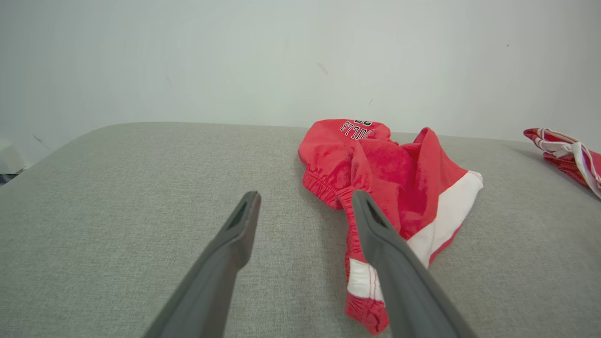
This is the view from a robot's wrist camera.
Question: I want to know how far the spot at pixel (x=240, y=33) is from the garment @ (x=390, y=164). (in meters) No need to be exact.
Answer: 0.53 m

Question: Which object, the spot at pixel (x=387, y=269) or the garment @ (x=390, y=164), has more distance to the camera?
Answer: The garment @ (x=390, y=164)

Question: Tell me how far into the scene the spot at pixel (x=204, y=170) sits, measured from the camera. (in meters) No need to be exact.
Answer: 0.29 m

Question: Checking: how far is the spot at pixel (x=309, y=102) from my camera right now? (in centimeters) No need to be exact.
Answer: 68 cm

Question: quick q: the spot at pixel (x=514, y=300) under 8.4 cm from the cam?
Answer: No

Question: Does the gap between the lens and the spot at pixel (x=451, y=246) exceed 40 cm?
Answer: No

